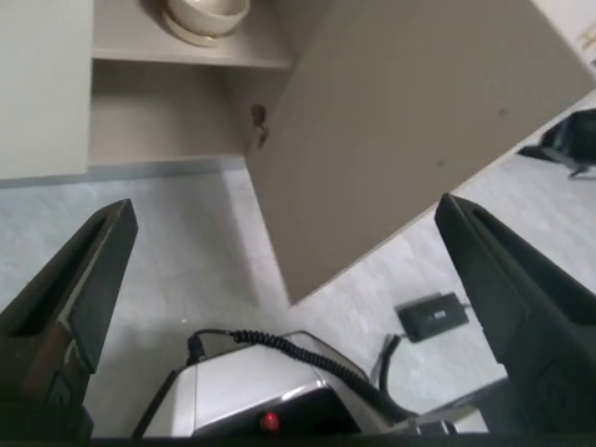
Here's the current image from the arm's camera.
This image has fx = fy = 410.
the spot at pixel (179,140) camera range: 90 centimeters.
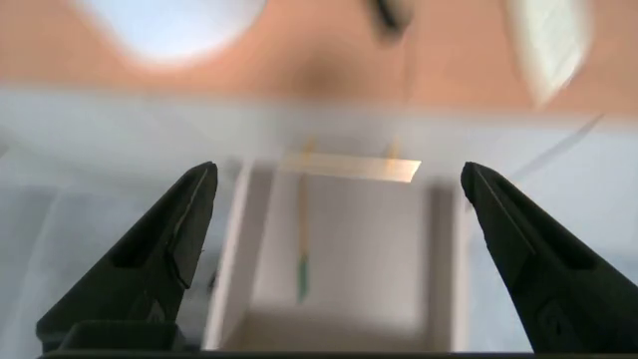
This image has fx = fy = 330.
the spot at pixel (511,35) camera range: 25 centimeters.
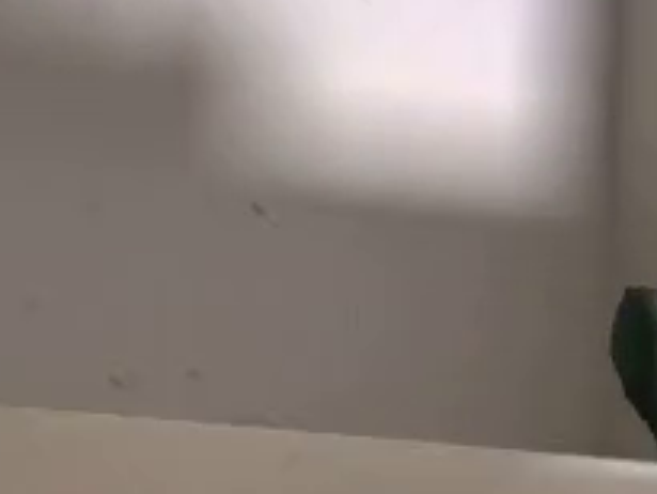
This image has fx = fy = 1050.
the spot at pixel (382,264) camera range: 30 centimeters.
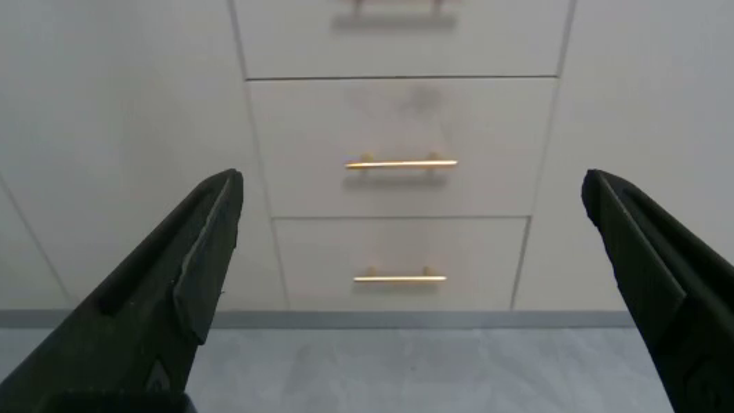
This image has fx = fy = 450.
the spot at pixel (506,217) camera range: 65 centimeters.
